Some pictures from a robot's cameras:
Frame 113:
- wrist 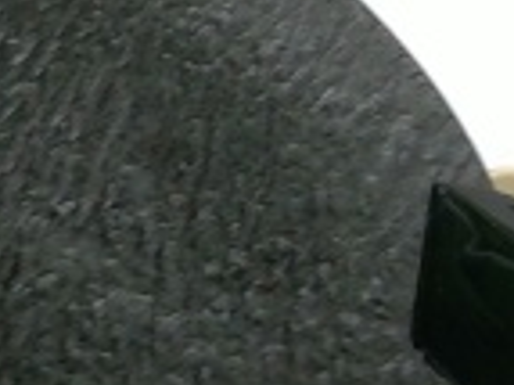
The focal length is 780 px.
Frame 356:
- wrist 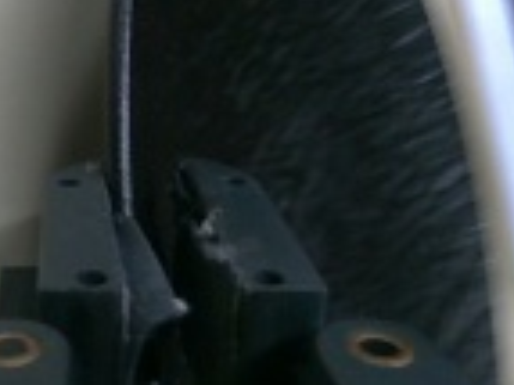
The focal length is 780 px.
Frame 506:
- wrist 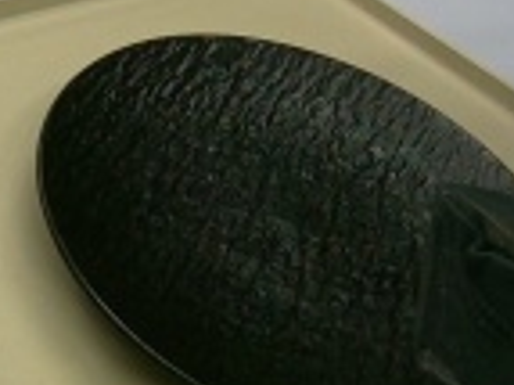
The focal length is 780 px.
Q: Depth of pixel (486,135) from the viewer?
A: approx. 0.432m
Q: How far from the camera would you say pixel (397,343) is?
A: approx. 0.284m
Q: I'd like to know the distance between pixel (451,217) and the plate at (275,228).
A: approx. 0.221m
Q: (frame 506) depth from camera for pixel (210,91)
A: approx. 0.349m
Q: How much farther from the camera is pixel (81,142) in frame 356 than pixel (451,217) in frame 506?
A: 0.037m
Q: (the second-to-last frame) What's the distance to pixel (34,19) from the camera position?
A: approx. 0.125m
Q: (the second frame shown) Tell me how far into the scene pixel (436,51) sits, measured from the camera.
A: approx. 0.245m
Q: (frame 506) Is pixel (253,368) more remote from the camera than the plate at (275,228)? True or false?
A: false
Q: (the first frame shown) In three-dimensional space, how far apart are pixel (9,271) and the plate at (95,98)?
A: approx. 0.057m
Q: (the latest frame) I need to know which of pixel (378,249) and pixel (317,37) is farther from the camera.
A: pixel (317,37)
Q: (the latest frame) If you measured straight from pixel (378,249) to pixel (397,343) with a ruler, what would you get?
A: approx. 0.045m
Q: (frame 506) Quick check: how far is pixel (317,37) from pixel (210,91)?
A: approx. 0.122m
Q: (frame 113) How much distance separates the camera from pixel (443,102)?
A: approx. 0.252m
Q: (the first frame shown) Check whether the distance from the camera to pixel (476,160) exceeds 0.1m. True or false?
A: true
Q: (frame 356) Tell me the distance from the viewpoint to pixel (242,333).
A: approx. 0.077m
